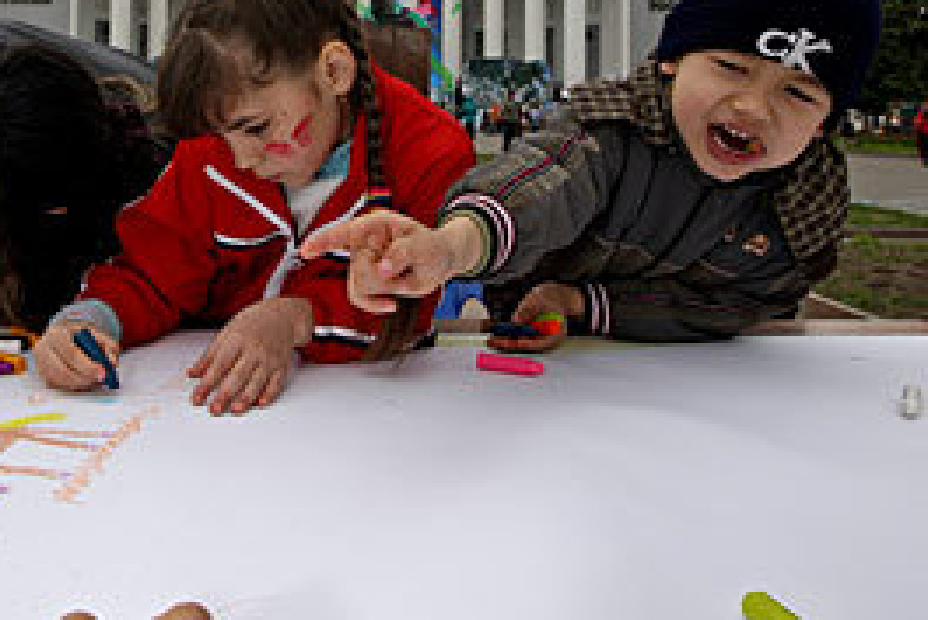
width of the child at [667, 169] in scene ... 27.2 cm
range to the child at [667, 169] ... 112.2 cm
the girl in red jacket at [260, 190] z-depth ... 118.2 cm
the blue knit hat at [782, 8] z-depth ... 102.3 cm
